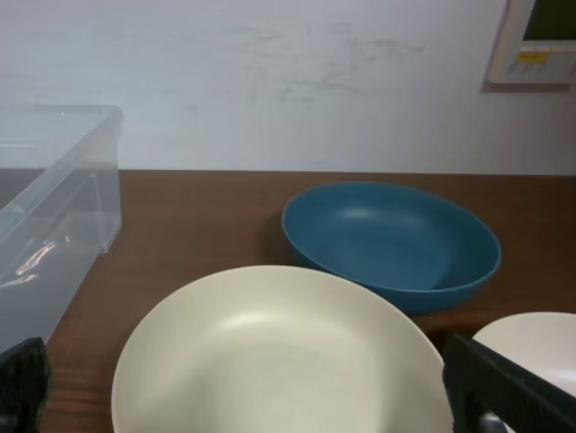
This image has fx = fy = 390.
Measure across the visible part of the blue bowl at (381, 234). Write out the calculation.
Real span: about 20.2 cm
Edge pixels: (296, 195), (484, 283)
Span in the image = sqrt((484 - 296)^2 + (283 - 195)^2) = 208 px
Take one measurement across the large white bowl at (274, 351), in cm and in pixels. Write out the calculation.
Real span: about 19.5 cm
Edge pixels: (123, 350), (435, 350)
Span in the image = 435 - 123 = 312 px
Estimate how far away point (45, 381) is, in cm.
9.4
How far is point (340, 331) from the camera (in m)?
0.304
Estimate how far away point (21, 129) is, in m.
0.450
